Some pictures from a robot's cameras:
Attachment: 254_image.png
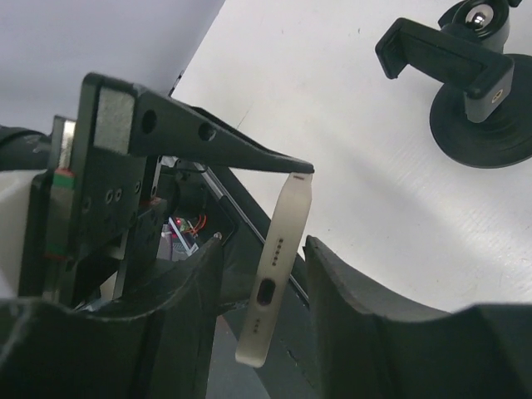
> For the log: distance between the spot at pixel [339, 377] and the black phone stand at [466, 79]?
17.8 cm.
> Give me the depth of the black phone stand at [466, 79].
18.1 cm.
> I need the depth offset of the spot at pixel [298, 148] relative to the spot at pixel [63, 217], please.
35.5 cm.
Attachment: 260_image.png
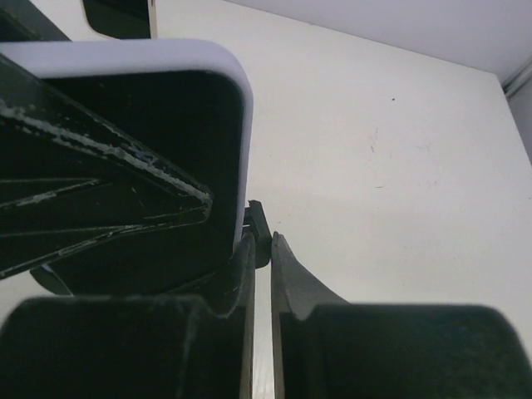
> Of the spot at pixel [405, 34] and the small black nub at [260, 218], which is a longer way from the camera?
The spot at pixel [405, 34].
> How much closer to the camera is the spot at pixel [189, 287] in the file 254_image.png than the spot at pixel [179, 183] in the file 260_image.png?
2.6 cm.
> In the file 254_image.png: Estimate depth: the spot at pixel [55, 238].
10.5 cm.
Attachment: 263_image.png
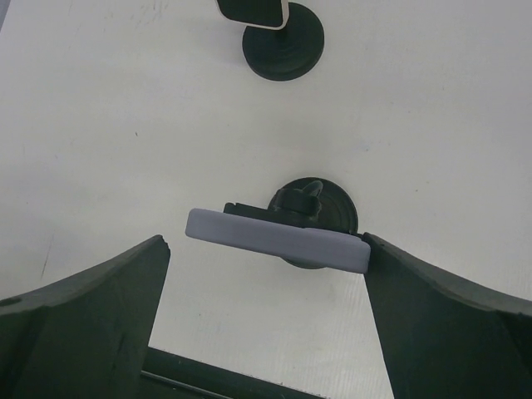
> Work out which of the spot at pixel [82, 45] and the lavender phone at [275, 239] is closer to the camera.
The lavender phone at [275, 239].
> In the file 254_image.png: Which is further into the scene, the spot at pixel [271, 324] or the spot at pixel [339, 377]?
The spot at pixel [271, 324].
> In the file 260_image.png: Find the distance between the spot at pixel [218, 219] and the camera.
14.0 cm.
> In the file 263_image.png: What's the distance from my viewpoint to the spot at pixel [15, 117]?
49.9 cm.
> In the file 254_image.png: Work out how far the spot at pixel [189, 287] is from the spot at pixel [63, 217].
5.0 cm.
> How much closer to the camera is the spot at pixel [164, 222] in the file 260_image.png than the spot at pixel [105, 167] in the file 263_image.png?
33.8 cm.
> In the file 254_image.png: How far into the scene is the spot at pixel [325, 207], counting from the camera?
42.3 cm.
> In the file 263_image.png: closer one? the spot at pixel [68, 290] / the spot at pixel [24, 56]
The spot at pixel [68, 290].
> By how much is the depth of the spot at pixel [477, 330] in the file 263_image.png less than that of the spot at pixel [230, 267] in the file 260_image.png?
3.6 cm.
